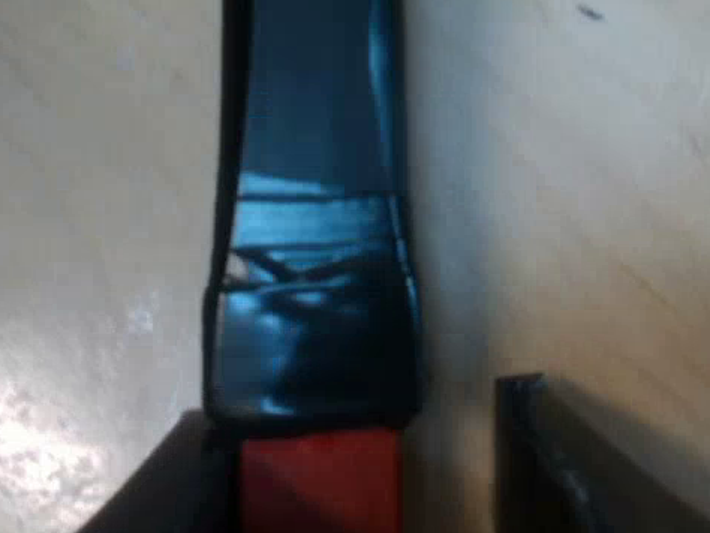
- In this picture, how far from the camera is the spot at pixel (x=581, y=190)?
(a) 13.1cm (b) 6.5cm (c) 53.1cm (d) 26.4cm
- a
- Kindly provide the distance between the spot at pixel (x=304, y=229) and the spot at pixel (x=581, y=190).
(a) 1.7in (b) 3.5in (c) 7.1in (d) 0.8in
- a
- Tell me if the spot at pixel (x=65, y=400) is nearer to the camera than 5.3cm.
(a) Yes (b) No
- b
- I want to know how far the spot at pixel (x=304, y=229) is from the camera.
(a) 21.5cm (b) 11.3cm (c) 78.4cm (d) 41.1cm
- b
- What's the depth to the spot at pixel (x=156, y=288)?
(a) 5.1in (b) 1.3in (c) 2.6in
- a
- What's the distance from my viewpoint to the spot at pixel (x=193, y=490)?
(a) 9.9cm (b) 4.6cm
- a
